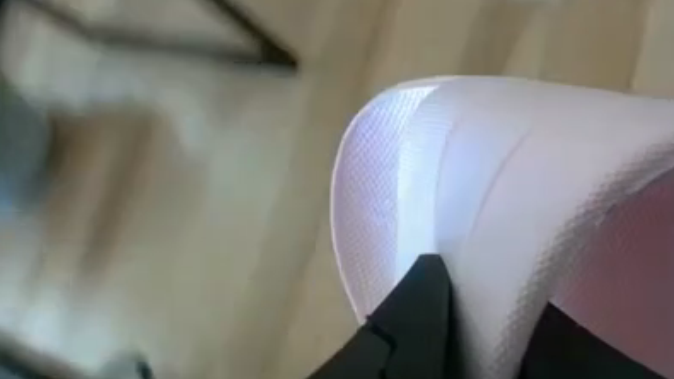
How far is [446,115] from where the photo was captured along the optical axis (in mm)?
123

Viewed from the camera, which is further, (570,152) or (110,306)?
(110,306)

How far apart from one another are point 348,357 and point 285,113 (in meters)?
0.278

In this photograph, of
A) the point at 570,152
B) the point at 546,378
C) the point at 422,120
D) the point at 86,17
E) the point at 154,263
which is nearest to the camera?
the point at 546,378

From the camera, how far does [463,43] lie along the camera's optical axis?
290mm

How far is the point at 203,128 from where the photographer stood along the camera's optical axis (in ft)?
1.189

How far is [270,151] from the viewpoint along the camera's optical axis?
334 millimetres

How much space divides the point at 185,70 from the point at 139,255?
12.3 centimetres

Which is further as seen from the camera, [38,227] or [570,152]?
[38,227]

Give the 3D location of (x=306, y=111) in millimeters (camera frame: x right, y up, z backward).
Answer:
(-17, 46, -328)

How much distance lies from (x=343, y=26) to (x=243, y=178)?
0.356ft

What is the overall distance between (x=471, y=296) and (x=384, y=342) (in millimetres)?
21

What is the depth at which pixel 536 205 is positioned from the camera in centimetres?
7.8

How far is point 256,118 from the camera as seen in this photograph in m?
0.344

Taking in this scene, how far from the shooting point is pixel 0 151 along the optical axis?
0.390m

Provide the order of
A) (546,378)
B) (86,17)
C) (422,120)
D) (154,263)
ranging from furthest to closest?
(86,17) > (154,263) > (422,120) > (546,378)

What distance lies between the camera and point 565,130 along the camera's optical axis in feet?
0.287

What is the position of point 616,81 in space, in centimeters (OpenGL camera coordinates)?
(13.4, 5.2, -24.9)

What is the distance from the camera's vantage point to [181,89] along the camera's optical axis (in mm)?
378

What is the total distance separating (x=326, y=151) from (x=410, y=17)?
8.9 cm

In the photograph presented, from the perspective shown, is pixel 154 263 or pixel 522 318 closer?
pixel 522 318

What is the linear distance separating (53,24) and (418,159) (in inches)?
16.58

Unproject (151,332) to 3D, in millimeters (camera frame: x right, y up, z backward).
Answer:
(-110, -86, -347)
